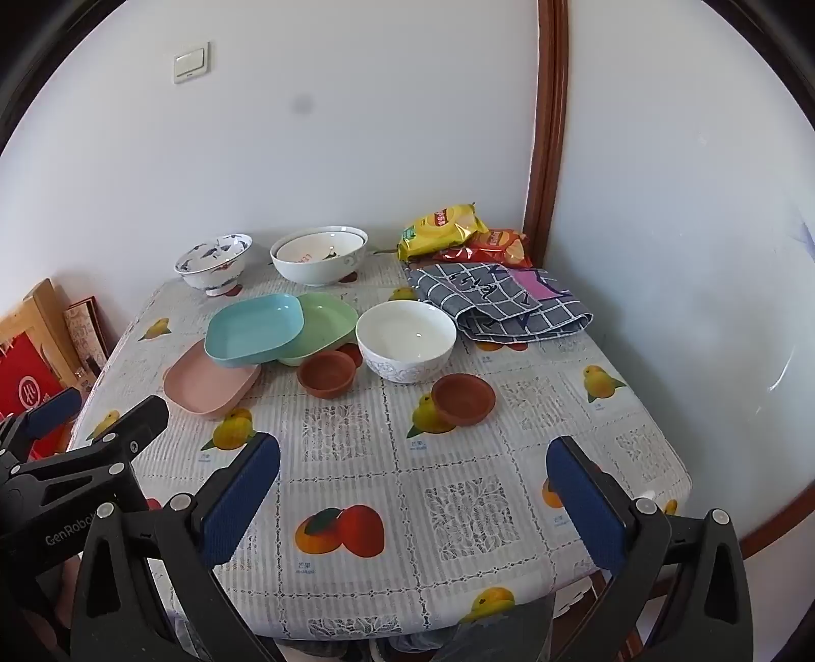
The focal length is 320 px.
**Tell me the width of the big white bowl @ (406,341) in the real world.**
11.9 centimetres

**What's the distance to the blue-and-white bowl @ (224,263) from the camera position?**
49.0 centimetres

